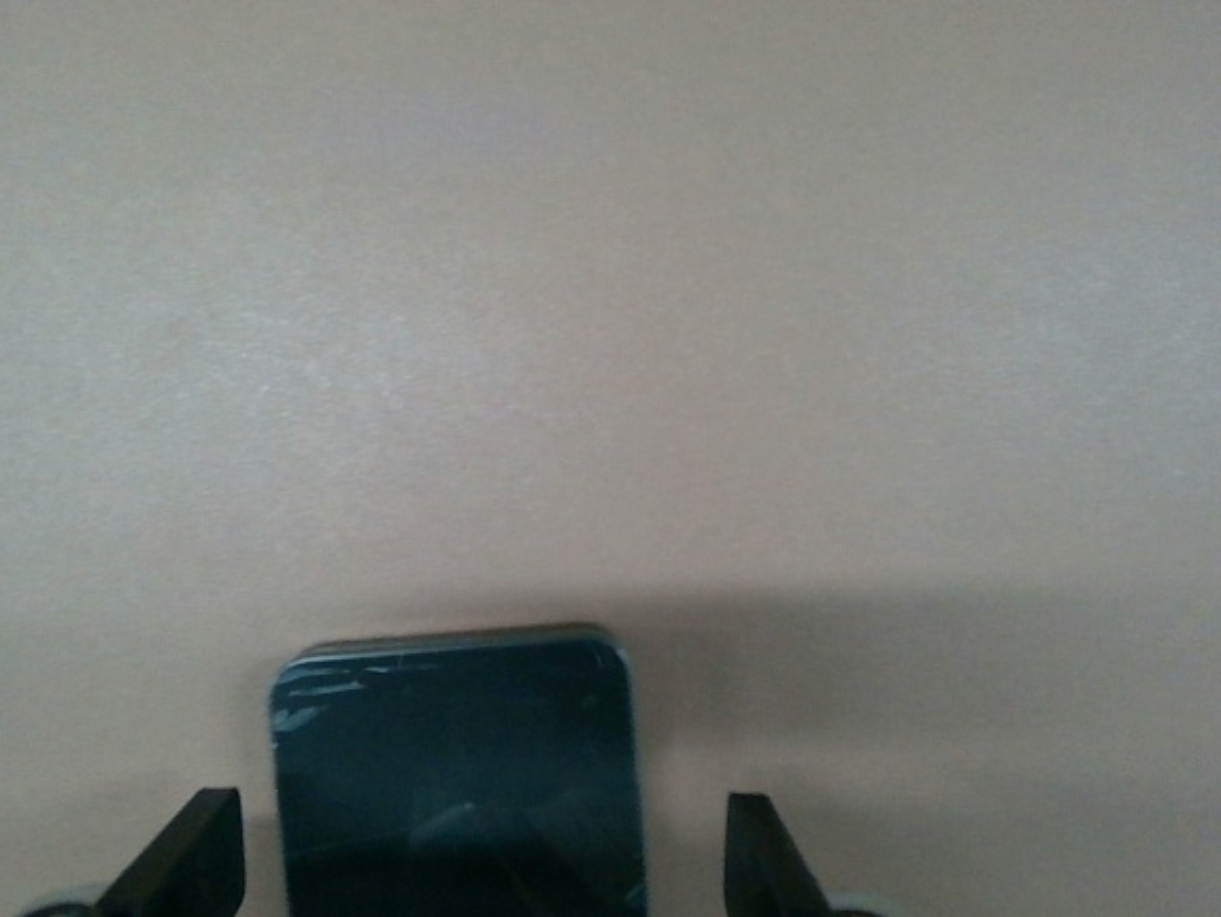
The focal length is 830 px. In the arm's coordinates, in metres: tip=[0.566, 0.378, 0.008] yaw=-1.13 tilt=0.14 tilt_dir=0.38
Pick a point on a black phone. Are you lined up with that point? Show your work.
Black phone: at (462, 743)
Spot straight below the gripper: (491, 811)
Offset right in the picture ≈ -0.006 m
Offset up in the picture ≈ 0.014 m
Picture right, in the arm's axes = (cos(yaw), sin(yaw)) = (cos(-1.13), sin(-1.13)) = (0.427, -0.904)
Picture up, in the arm's axes = (-sin(yaw), cos(yaw)) = (0.904, 0.427)
Move = offset right * picture right + offset up * picture up = -0.006 * (0.427, -0.904) + 0.014 * (0.904, 0.427) = (0.010, 0.011) m
Target = tip + move = (0.566, 0.378) + (0.010, 0.011) = (0.576, 0.389) m
Distance to move = sqrt(0.010^2 + 0.011^2) = 0.015 m
Lined up (within 0.02 m)? 0.015 < 0.02, so yes
